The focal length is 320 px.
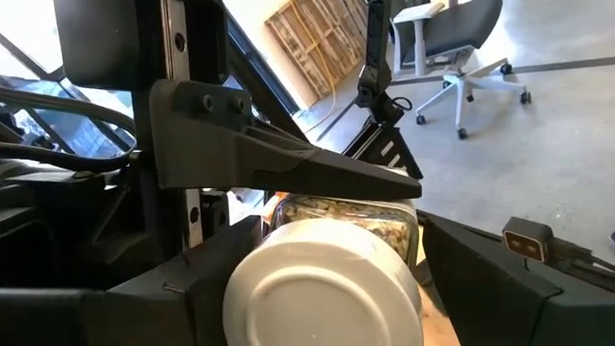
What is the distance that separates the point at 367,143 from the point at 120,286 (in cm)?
77.0

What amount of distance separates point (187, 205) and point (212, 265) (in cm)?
5.3

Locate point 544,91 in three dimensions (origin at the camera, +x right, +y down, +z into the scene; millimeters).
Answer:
(1338, -460, 1754)

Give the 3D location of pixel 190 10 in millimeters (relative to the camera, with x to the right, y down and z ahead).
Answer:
(-46, -64, 124)

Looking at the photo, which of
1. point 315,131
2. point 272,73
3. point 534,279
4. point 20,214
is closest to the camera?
point 534,279

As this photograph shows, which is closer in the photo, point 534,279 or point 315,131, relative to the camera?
point 534,279

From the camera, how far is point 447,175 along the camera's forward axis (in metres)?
1.716

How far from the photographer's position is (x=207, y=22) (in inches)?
5.06

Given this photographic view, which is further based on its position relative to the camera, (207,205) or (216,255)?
(207,205)

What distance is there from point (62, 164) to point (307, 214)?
101 mm

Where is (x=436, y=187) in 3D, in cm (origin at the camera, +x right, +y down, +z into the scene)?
(69.6, 7.9, 169.8)

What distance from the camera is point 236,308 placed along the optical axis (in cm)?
7.0

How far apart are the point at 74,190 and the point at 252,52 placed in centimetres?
355.9

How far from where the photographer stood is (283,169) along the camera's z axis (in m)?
0.095

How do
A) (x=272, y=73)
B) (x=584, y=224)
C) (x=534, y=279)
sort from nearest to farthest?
(x=534, y=279), (x=584, y=224), (x=272, y=73)

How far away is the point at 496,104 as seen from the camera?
190.4cm

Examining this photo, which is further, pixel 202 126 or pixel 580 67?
pixel 580 67

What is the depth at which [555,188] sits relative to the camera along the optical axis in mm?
1309

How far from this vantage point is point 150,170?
108 mm

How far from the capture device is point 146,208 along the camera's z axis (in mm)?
111

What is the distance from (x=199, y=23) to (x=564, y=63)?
236.2 cm

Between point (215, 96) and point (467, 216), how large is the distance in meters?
1.574

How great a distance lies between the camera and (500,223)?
1339 millimetres
